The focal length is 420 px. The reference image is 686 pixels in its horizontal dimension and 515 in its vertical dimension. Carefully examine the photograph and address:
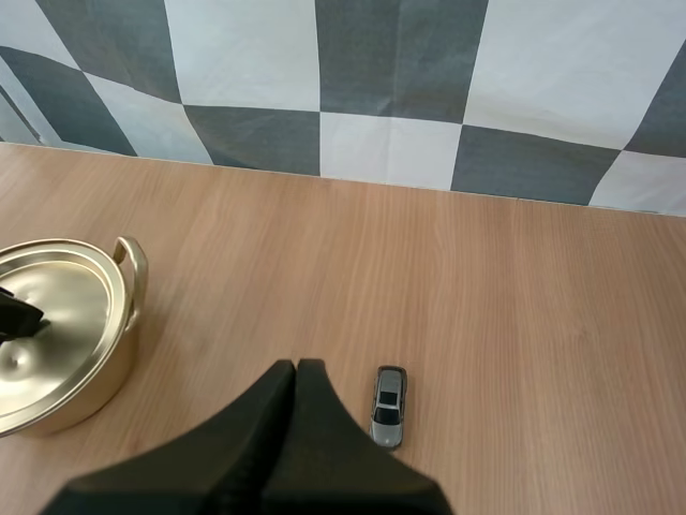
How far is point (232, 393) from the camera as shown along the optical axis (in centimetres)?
35.9

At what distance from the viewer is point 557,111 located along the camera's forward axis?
0.395 m

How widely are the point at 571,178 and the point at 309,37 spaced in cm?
31.2

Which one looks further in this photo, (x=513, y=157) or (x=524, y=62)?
(x=513, y=157)

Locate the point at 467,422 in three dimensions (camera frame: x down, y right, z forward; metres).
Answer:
(0.132, 0.101, 0.341)

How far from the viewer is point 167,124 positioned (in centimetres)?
52.0

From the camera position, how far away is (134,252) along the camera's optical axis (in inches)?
13.27

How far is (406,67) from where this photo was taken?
0.406 metres

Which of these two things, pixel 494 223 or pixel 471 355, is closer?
pixel 471 355

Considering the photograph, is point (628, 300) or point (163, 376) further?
point (628, 300)

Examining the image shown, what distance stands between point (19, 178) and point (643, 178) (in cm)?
72.4

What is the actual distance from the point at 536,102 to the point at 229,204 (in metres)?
0.342

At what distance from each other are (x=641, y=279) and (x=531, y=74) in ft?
0.755

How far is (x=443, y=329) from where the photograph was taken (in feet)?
1.274

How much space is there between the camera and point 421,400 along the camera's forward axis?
1.155 ft

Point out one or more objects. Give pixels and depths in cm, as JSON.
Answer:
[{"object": "car", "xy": [388, 406], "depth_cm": 33.0}, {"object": "pot", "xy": [75, 355], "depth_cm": 31.1}]

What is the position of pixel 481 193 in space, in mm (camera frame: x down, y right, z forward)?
(-80, 160, 487)

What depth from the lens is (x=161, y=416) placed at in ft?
1.144
